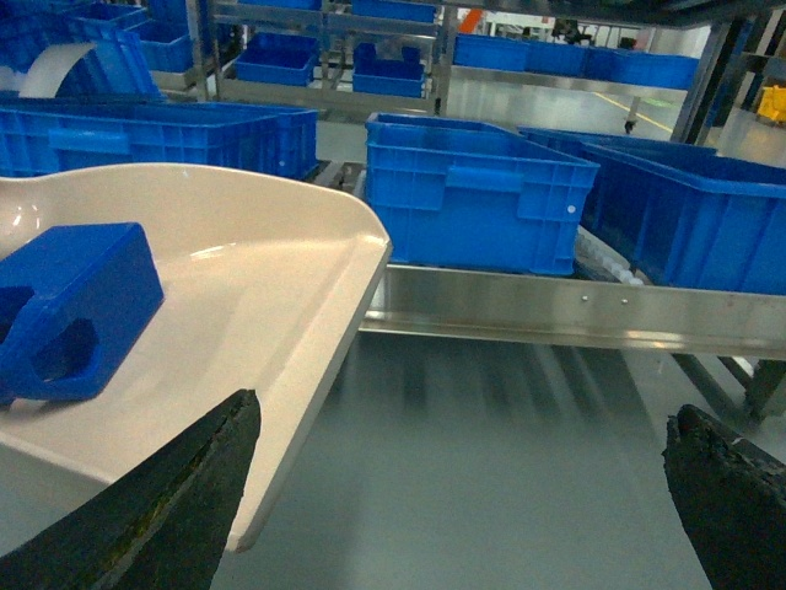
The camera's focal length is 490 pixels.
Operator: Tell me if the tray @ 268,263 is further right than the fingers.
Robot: No.
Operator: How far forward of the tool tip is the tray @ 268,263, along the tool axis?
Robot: 20.8 centimetres.
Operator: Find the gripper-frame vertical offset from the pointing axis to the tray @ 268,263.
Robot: 6.4 centimetres down.
